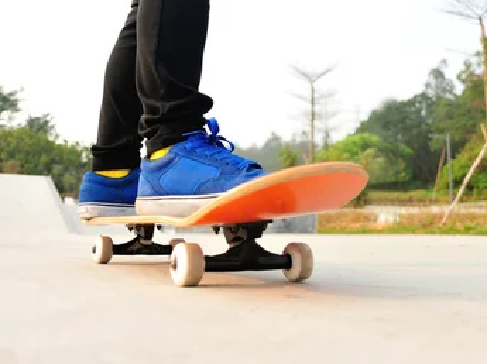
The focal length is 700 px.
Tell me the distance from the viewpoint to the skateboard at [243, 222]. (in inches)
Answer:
40.4 in
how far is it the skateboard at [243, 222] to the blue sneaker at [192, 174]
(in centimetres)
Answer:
10.2 cm
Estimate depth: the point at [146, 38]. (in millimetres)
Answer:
1066 mm
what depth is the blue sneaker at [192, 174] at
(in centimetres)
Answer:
101.6 cm
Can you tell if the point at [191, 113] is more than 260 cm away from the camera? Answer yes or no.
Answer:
No
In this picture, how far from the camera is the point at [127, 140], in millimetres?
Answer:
1374 mm
